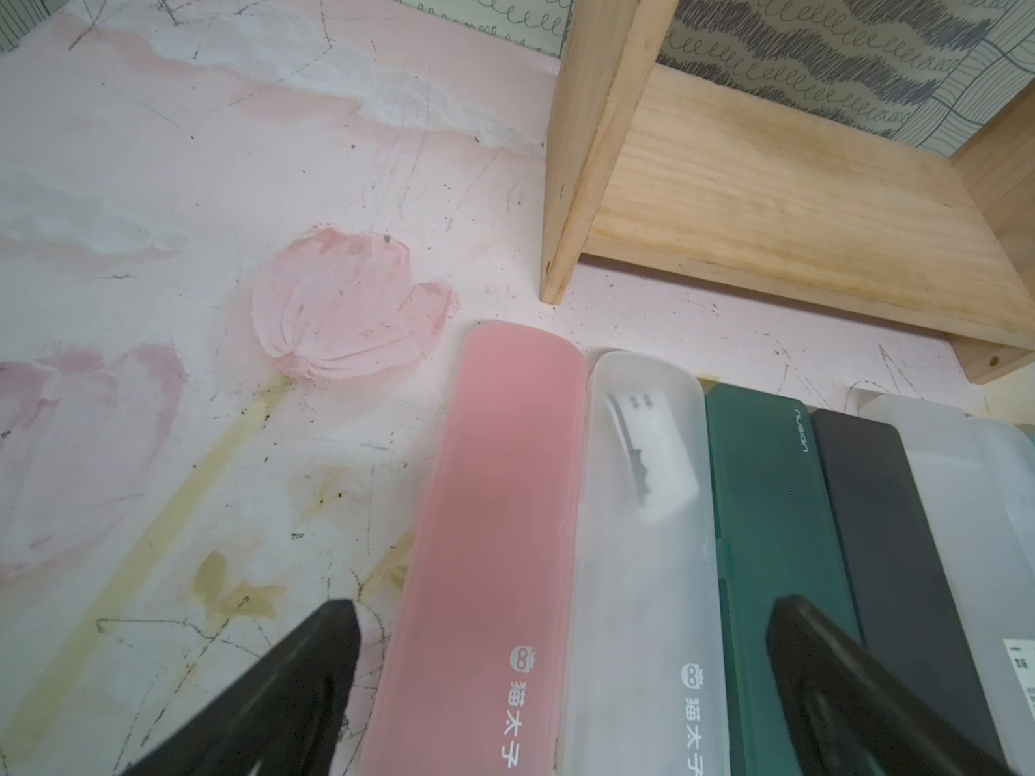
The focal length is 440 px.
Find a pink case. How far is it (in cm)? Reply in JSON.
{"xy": [469, 696], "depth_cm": 18.2}
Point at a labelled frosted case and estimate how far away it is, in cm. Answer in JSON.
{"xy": [647, 712], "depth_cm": 20.9}
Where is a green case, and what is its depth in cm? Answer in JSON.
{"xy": [778, 541], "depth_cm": 24.7}
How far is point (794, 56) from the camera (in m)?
0.475
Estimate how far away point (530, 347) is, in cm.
26.4
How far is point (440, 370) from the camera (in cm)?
26.1
